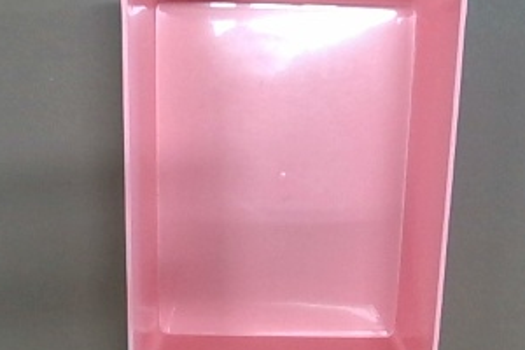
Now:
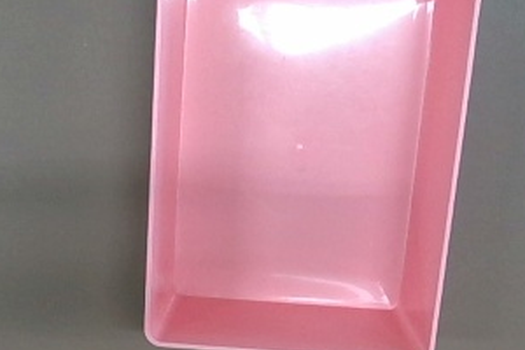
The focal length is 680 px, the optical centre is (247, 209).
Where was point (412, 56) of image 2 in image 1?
[395, 74]
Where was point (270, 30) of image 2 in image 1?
[245, 54]
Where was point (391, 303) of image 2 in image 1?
[387, 331]
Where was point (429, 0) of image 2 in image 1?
[411, 16]
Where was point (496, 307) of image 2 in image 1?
[496, 328]
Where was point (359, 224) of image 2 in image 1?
[350, 252]
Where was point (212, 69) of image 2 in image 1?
[186, 98]
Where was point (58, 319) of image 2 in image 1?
out of view
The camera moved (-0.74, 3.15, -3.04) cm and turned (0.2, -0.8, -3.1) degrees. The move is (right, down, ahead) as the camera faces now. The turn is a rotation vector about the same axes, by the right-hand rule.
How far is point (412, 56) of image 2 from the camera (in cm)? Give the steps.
Match in image 1: (395, 74)
Lens distortion: small
Corrected for the turn = (395, 74) rotated by (-0.2, 0.8, 3.1) degrees = (412, 85)
Parallax in y = 85 - 56 = 29 px
Pixels from centre = 85 - 209 = -124 px
Depth = (focal length × move down - pixels from centre × move ahead) / parallax = (680 × 3.15 - (-124) × (-3.04)) / 29 = (2142 - 376.96) / 29 = 1765.04 / 29 = 60.9 cm
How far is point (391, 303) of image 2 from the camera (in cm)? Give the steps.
Match in image 1: (387, 331)
Lens distortion: small
Corrected for the turn = (387, 331) rotated by (-0.2, 0.8, 3.1) degrees = (390, 341)
Parallax in y = 341 - 303 = 38 px
Pixels from centre = 341 - 209 = 132 px
Depth = (focal length × move down - pixels from centre × move ahead) / parallax = (680 × 3.15 - 132 × (-3.04)) / 38 = (2142 - (-401.28)) / 38 = 2543.28 / 38 = 66.9 cm
